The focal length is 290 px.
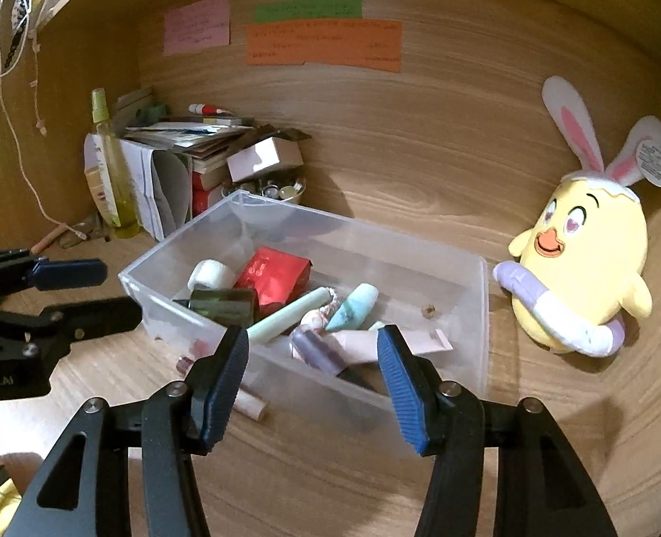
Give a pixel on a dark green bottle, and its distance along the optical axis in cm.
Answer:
(221, 305), 21.2 cm

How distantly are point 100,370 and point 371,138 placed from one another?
389mm

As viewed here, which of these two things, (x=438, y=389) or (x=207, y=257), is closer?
(x=438, y=389)

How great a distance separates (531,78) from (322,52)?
24.8 centimetres

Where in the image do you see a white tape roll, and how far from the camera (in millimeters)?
(211, 274), 237 millimeters

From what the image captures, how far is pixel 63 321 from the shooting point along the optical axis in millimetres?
84

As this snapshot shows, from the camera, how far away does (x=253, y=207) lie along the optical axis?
298mm

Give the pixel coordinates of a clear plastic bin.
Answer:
(473,324)

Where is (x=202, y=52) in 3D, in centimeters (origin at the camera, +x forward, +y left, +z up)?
(32.9, 19.0, 33.2)

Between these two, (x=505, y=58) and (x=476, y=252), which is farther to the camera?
(x=476, y=252)

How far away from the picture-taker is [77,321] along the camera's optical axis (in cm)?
9.1

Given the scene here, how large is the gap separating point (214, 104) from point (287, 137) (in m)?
0.156

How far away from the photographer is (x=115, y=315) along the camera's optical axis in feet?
0.369

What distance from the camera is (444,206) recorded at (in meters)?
0.349

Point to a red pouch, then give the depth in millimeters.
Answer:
(276, 277), 272 millimeters

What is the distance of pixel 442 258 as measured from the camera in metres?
0.250

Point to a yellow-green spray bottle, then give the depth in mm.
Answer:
(114, 172), 296 mm

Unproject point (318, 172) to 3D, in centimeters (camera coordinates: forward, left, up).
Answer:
(38.9, 1.6, 13.1)

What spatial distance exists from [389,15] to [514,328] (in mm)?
372

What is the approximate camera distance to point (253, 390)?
0.659 feet

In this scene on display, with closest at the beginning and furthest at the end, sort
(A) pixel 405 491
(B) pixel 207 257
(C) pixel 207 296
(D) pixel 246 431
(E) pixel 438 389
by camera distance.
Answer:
(E) pixel 438 389
(A) pixel 405 491
(D) pixel 246 431
(C) pixel 207 296
(B) pixel 207 257

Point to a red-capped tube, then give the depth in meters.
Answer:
[249, 403], 0.187 meters

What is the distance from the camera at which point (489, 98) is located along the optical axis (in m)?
0.252
